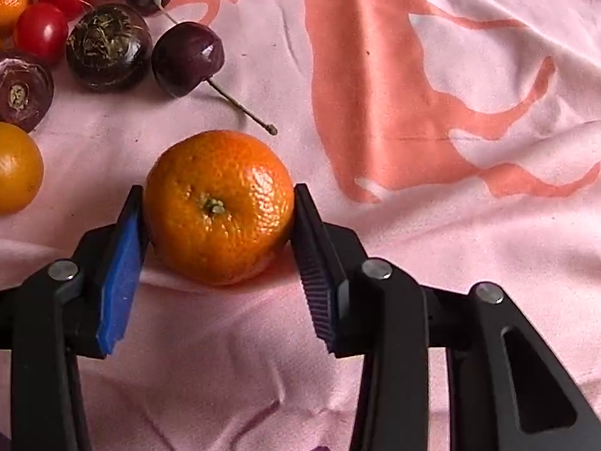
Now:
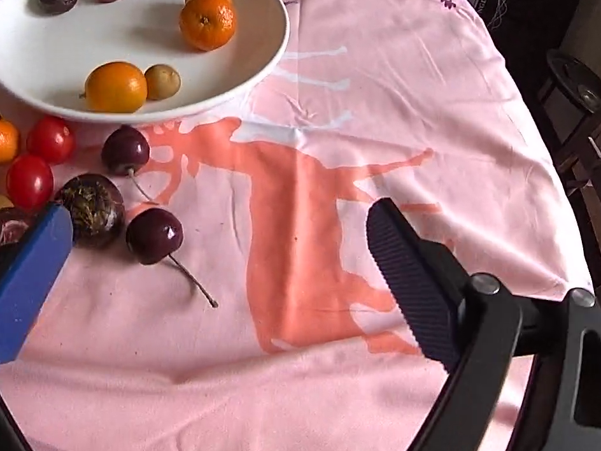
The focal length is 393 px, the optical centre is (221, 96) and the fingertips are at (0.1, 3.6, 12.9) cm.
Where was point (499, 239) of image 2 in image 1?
[599, 63]
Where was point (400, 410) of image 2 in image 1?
[533, 274]
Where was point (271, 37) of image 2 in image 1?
out of view
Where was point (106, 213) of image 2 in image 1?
[126, 38]
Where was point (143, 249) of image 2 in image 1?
[173, 71]
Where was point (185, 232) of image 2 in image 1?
[229, 55]
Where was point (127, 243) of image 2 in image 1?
[154, 74]
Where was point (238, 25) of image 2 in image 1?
out of view
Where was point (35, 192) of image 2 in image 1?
[46, 39]
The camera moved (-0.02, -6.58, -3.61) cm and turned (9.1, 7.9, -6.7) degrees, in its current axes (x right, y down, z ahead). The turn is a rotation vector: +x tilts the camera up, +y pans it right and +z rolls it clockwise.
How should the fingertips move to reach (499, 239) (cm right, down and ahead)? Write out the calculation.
Same point in image 1: (599, 63)
Lens distortion: too large to triangulate
Estimated depth ≈ 20.1 cm
Right of the camera ≈ 18.6 cm
Down from the camera ≈ 9.6 cm
Offset = (right, down, depth) - fingertips = (18.6, 9.6, 20.1) - (0.1, 3.6, 12.9) = (18.5, 6.0, 7.2) cm
Between the fingers? no
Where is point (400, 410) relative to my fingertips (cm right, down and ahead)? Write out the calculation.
Same point in image 1: (533, 274)
Lens distortion: too large to triangulate
Estimated depth ≈ 13.1 cm
Right of the camera ≈ 8.8 cm
Down from the camera ≈ 15.4 cm
Offset = (right, down, depth) - fingertips = (8.8, 15.4, 13.1) - (0.1, 3.6, 12.9) = (8.7, 11.8, 0.2) cm
Between the fingers? no
